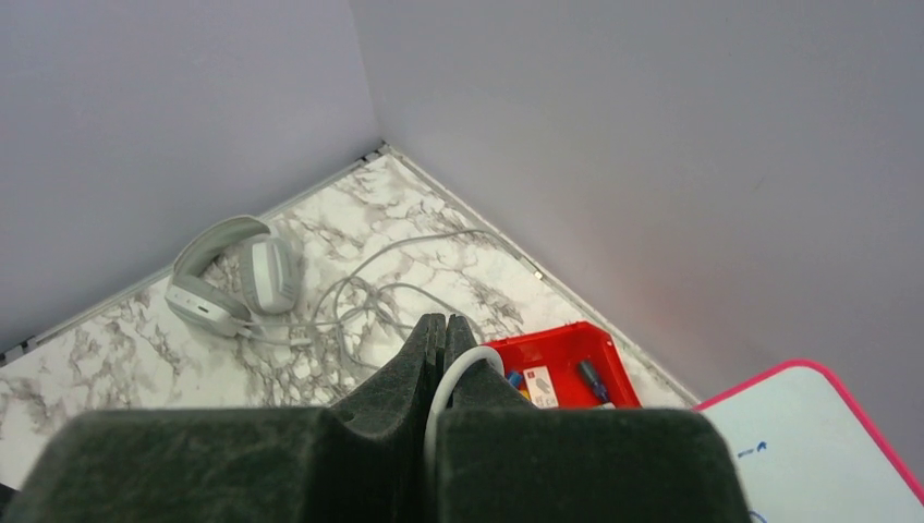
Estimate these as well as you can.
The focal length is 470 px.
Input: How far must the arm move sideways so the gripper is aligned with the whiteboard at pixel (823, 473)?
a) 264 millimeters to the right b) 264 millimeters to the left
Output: a) 264 millimeters to the right
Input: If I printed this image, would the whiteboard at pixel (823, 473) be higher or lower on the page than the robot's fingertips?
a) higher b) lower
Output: b) lower
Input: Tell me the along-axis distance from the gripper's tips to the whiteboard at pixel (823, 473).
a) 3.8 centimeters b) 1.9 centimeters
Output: b) 1.9 centimeters
